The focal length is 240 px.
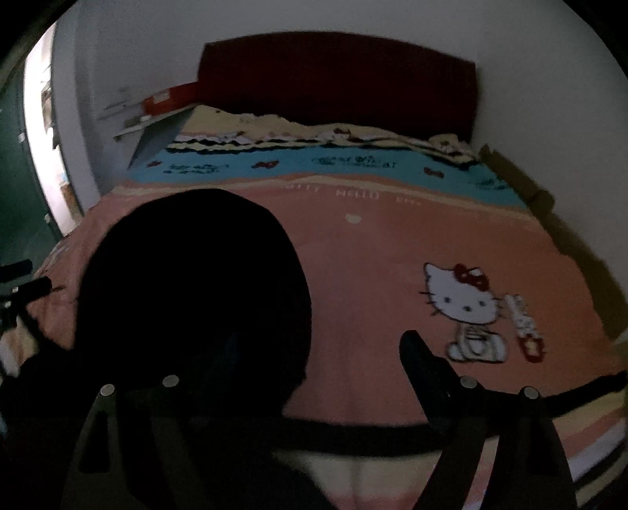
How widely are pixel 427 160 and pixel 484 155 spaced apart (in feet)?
1.407

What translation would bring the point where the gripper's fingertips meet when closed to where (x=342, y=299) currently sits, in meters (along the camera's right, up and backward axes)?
(0.034, -0.010, -0.219)

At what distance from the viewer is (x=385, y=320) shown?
1.068ft

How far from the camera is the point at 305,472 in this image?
0.586 ft

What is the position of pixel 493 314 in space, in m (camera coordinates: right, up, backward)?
(0.297, -0.080, -0.325)

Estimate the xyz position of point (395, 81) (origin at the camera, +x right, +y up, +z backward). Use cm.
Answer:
(36.4, 88.4, -84.2)

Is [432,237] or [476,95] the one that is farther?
[476,95]

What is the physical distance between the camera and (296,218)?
48.8 cm

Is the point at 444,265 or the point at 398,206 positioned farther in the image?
the point at 398,206

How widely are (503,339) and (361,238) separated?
1.042ft

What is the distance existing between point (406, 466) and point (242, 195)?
60.7 cm

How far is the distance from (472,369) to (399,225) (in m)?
0.327

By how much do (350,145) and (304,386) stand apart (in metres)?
0.828

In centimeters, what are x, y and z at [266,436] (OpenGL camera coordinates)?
(-5.4, -17.5, -20.1)

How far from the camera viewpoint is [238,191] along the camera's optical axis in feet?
1.870

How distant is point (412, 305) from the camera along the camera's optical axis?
34.5cm

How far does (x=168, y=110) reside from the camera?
0.860 meters

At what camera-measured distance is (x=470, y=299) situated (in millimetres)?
351

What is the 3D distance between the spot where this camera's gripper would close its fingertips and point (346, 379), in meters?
0.168

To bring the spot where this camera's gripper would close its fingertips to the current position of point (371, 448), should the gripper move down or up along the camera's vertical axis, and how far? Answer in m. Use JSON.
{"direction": "down", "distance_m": 0.156}

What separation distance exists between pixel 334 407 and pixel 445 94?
1.324 metres

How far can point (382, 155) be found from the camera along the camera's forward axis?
0.757 m

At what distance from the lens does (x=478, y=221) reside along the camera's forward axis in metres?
0.521

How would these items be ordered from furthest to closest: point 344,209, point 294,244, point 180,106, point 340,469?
point 180,106 → point 344,209 → point 294,244 → point 340,469

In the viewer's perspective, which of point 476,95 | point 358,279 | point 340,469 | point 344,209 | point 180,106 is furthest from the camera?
point 180,106

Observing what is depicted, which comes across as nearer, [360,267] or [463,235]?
[360,267]

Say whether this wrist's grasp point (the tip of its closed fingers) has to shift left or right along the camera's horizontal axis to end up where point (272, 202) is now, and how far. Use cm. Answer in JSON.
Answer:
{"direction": "left", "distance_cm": 10.7}
